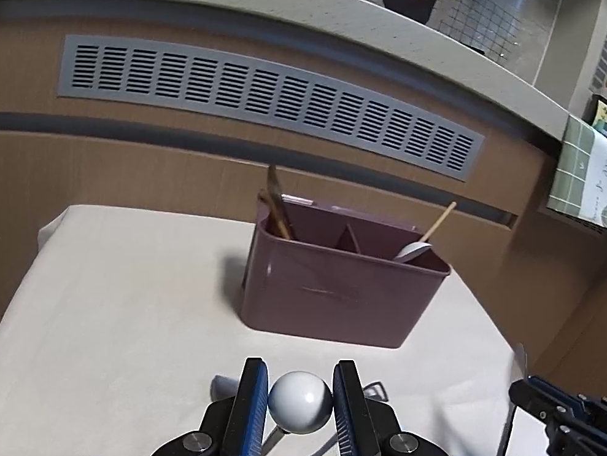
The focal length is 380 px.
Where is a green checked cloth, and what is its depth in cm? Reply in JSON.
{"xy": [598, 186], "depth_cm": 53.3}
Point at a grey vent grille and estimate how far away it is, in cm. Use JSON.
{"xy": [100, 67], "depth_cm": 36.1}
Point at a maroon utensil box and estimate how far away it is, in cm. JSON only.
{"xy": [332, 283], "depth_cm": 33.3}
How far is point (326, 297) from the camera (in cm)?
34.1
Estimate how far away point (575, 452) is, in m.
0.145
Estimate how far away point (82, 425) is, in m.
0.221
